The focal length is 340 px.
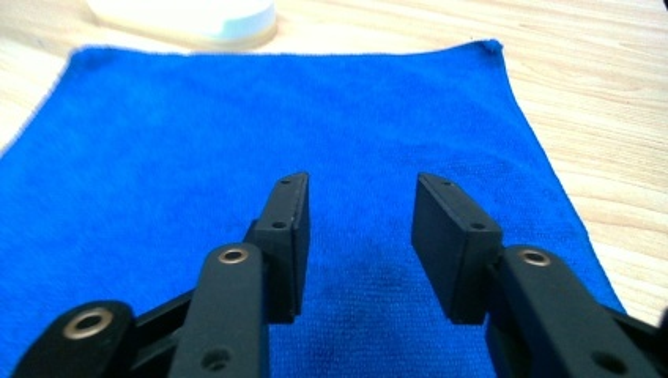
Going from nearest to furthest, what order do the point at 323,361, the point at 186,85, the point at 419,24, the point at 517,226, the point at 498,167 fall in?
the point at 323,361 → the point at 517,226 → the point at 498,167 → the point at 186,85 → the point at 419,24

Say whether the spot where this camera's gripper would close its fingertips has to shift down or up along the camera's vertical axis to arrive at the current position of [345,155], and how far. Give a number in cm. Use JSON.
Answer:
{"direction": "up", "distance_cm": 2.5}

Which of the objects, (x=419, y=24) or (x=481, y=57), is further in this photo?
(x=419, y=24)

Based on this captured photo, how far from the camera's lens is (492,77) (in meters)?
0.235

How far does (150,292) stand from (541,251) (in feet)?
0.474

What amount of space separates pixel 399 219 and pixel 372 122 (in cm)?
6.9

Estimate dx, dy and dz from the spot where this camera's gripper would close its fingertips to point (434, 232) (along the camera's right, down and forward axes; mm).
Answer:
(17, 5, -23)

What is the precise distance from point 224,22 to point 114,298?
0.630 ft

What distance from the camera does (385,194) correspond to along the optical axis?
17.6 centimetres

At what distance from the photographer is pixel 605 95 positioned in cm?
23.0

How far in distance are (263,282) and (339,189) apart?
0.116m

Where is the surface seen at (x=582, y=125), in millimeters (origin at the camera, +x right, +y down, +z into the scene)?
(156, -40, 213)

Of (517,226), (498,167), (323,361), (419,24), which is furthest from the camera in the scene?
(419,24)

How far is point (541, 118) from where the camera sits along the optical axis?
216mm

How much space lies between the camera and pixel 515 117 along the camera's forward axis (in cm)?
21.2

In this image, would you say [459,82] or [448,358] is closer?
[448,358]

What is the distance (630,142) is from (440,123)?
11.5cm

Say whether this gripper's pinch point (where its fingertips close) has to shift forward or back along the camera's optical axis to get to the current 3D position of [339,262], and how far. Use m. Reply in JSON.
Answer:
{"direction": "forward", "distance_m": 0.041}

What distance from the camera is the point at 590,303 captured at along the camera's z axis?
0.182 ft

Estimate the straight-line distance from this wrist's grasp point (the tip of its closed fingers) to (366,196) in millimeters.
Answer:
63

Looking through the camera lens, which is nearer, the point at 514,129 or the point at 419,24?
the point at 514,129

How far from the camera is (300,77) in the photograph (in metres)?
0.234

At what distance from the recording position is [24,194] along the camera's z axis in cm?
17.5

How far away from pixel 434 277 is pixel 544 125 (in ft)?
0.573

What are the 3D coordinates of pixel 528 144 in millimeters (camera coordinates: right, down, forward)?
(113, -26, 197)

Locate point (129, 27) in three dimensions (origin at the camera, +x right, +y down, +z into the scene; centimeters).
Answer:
(-16.4, -13.0, 27.3)

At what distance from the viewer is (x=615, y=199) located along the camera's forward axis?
180 millimetres
